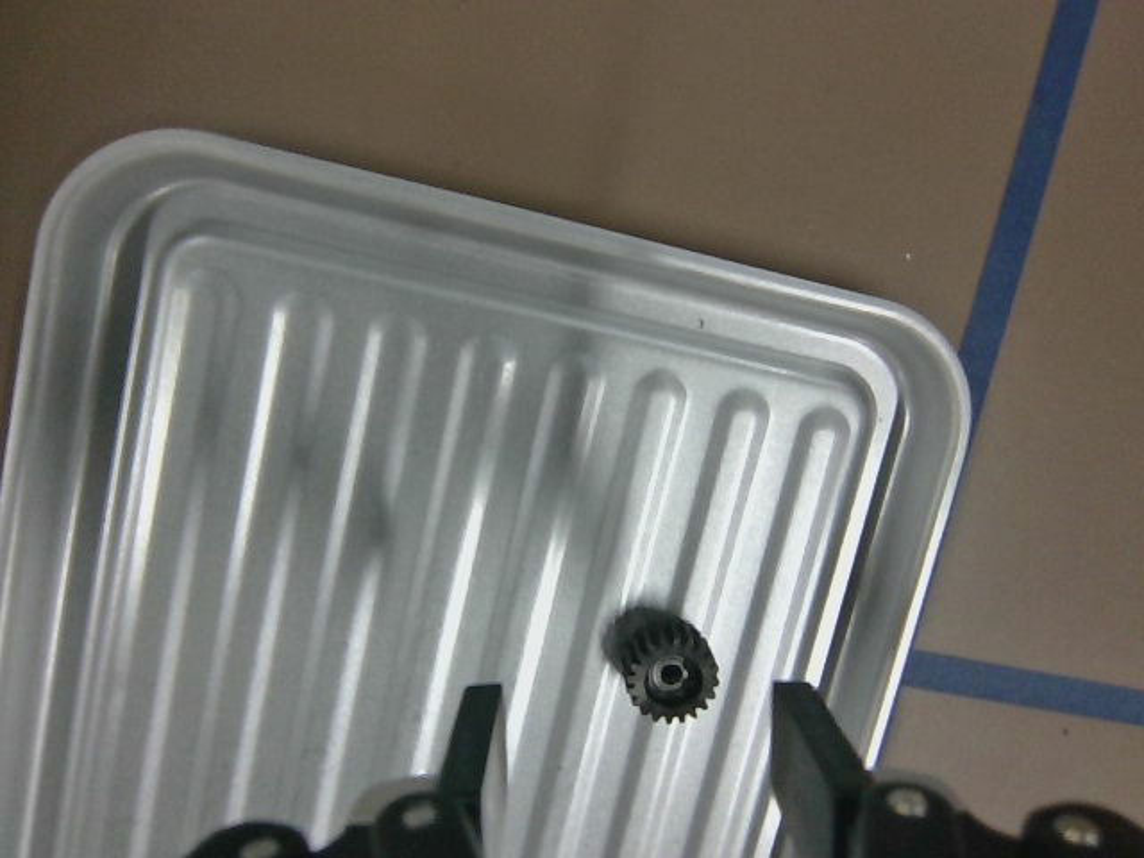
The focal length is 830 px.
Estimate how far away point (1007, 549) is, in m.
0.21
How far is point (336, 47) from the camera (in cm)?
17.2
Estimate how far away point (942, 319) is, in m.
0.20
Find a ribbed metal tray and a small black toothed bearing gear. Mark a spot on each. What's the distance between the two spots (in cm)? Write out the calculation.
Ribbed metal tray: pixel (360, 437), depth ≈ 18.5 cm
Small black toothed bearing gear: pixel (662, 653), depth ≈ 18.8 cm
Gap in the image plane ≈ 8.3 cm
Depth gap = 18.8 - 18.5 = 0.3 cm
Total distance = √(gap in the image plane² + depth gap²) = √(8.3² + 0.3²) = 8.3 cm
